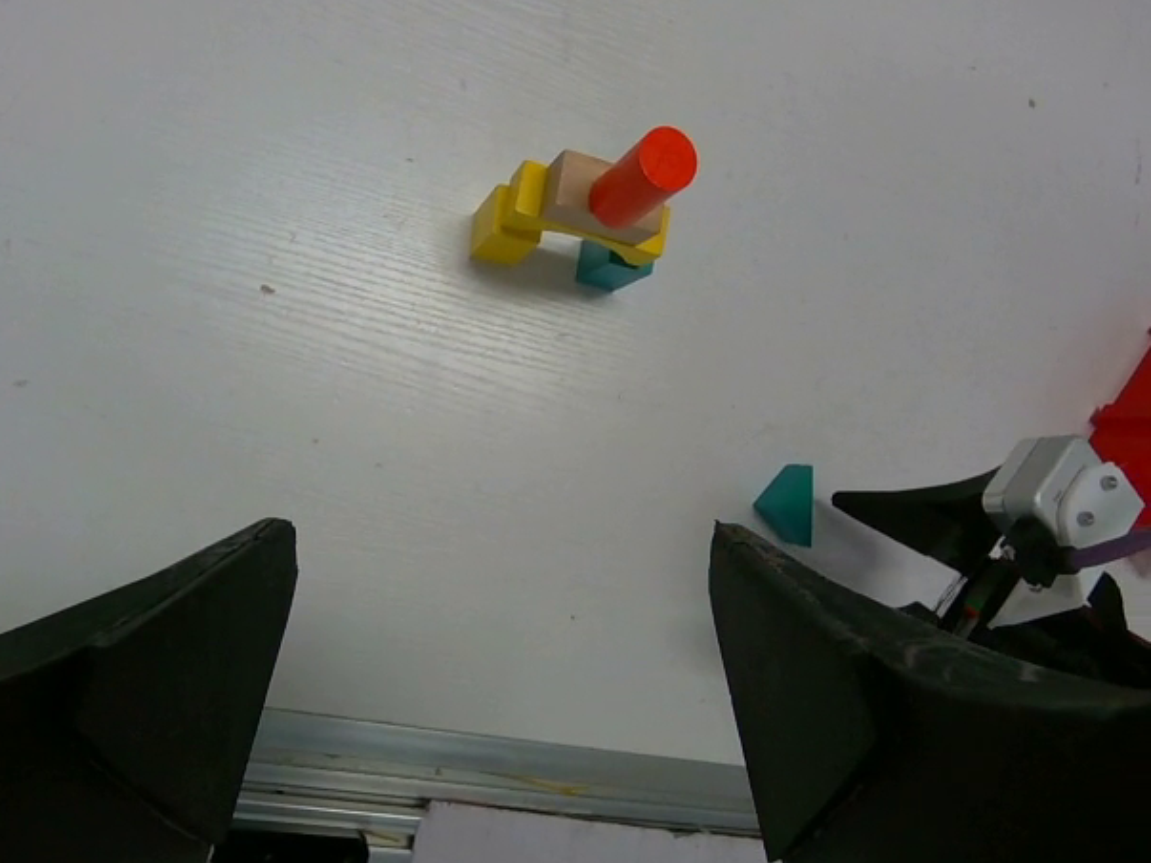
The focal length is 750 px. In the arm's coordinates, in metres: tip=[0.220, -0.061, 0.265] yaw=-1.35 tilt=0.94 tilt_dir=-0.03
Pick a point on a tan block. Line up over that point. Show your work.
Tan block: pixel (585, 182)
Going straight down, the gripper lands at: (357, 491)
Error right in the image ≈ 0.082 m
Error up in the image ≈ 0.134 m
Image right, in the arm's axes = (cos(yaw), sin(yaw)) = (cos(-1.35), sin(-1.35)) = (0.219, -0.976)
Image up, in the arm's axes = (-sin(yaw), cos(yaw)) = (0.976, 0.219)
Move = error right * image right + error up * image up = 0.082 * (0.219, -0.976) + 0.134 * (0.976, 0.219) = (0.149, -0.051) m
New position = tip + move = (0.220, -0.061) + (0.149, -0.051) = (0.369, -0.112) m
Distance to move = sqrt(0.149^2 + (-0.051)^2) = 0.157 m
Lined up already (within 0.02 m)? 0.157 >= 0.02, so no
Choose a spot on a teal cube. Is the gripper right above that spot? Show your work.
Teal cube: pixel (611, 268)
Going straight down, the gripper lands at: (357, 491)
Error right in the image ≈ 0.122 m
Error up in the image ≈ 0.115 m
Image right, in the arm's axes = (cos(yaw), sin(yaw)) = (cos(-1.35), sin(-1.35)) = (0.219, -0.976)
Image up, in the arm's axes = (-sin(yaw), cos(yaw)) = (0.976, 0.219)
Move = error right * image right + error up * image up = 0.122 * (0.219, -0.976) + 0.115 * (0.976, 0.219) = (0.139, -0.094) m
New position = tip + move = (0.220, -0.061) + (0.139, -0.094) = (0.359, -0.155) m
Distance to move = sqrt(0.139^2 + (-0.094)^2) = 0.168 m
Lined up (within 0.02 m)? 0.168 >= 0.02, so no
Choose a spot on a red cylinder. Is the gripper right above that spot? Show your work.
Red cylinder: pixel (646, 174)
Going straight down, the gripper lands at: (357, 491)
Error right in the image ≈ 0.085 m
Error up in the image ≈ 0.120 m
Image right, in the arm's axes = (cos(yaw), sin(yaw)) = (cos(-1.35), sin(-1.35)) = (0.219, -0.976)
Image up, in the arm's axes = (-sin(yaw), cos(yaw)) = (0.976, 0.219)
Move = error right * image right + error up * image up = 0.085 * (0.219, -0.976) + 0.120 * (0.976, 0.219) = (0.136, -0.057) m
New position = tip + move = (0.220, -0.061) + (0.136, -0.057) = (0.356, -0.118) m
Distance to move = sqrt(0.136^2 + (-0.057)^2) = 0.147 m
Lined up (within 0.02 m)? 0.147 >= 0.02, so no
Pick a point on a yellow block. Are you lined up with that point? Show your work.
Yellow block: pixel (502, 220)
Going straight down, the gripper lands at: (357, 491)
Error right in the image ≈ 0.060 m
Error up in the image ≈ 0.129 m
Image right, in the arm's axes = (cos(yaw), sin(yaw)) = (cos(-1.35), sin(-1.35)) = (0.219, -0.976)
Image up, in the arm's axes = (-sin(yaw), cos(yaw)) = (0.976, 0.219)
Move = error right * image right + error up * image up = 0.060 * (0.219, -0.976) + 0.129 * (0.976, 0.219) = (0.139, -0.030) m
New position = tip + move = (0.220, -0.061) + (0.139, -0.030) = (0.359, -0.091) m
Distance to move = sqrt(0.139^2 + (-0.030)^2) = 0.142 m
Lined up (within 0.02 m)? 0.142 >= 0.02, so no
